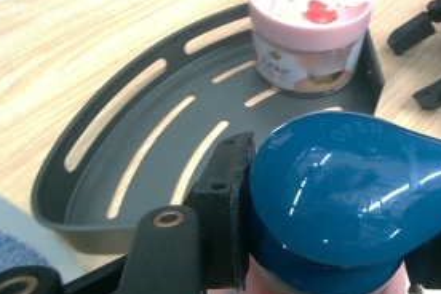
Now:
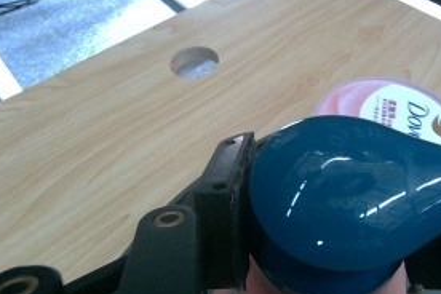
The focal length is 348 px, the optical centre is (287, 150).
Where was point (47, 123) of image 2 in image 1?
[15, 28]
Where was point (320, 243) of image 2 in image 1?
moved
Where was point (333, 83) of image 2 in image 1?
out of view
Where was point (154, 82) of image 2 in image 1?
out of view
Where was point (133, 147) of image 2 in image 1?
[99, 42]
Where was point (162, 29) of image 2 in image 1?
out of view
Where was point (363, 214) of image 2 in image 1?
moved
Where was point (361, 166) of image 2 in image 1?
moved
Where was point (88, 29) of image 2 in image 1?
hidden
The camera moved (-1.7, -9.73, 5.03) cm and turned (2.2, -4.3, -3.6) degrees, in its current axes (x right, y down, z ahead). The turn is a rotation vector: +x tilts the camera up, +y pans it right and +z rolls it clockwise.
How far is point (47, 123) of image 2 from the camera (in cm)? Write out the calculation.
Same point in image 1: (15, 28)
Lens distortion: small
Corrected for the turn = (15, 28) rotated by (-2.2, 4.3, 3.6) degrees = (65, 34)
Disparity in y = 34 − 123 = -89 px
Pixels from centre = 34 − 150 = -116 px
Depth = (focal length × move down − pixels from centre × move ahead) ÷ disparity = (348 × (-9.73) − (-116) × 5.03) ÷ (-89) = (-3386.04 − (-583.48)) ÷ (-89) = -2802.56 ÷ (-89) = 31.5 cm
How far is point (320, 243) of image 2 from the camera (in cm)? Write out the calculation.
Same point in image 1: it moved, so can't triangulate
Depth by eye ≈ 7.0 cm
